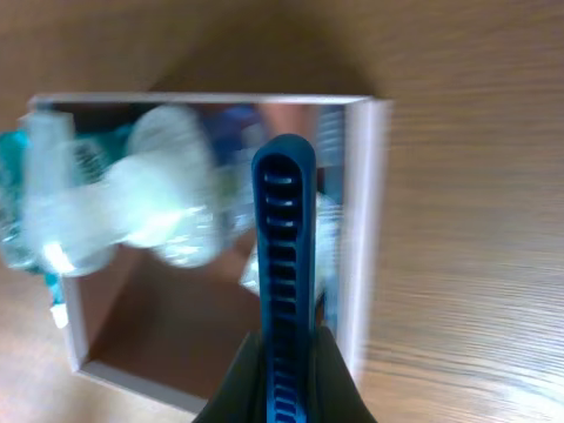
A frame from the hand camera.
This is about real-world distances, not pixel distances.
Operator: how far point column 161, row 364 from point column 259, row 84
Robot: about 0.216 m
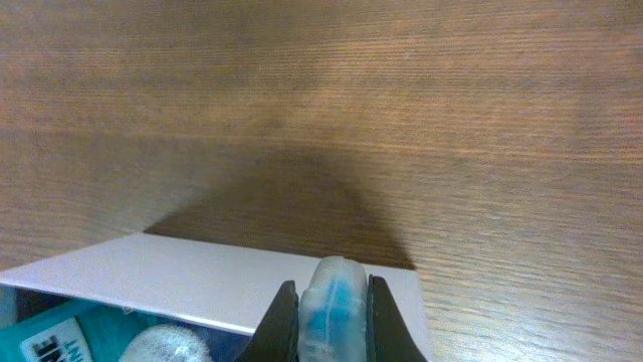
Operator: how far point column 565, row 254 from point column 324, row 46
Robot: about 0.179 m
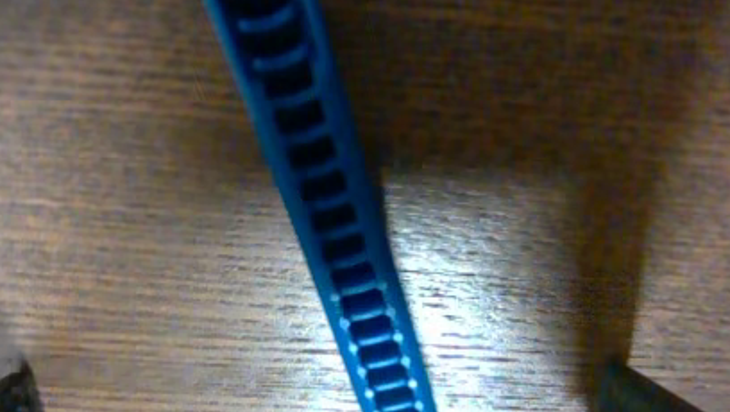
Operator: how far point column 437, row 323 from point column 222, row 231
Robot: about 0.036 m
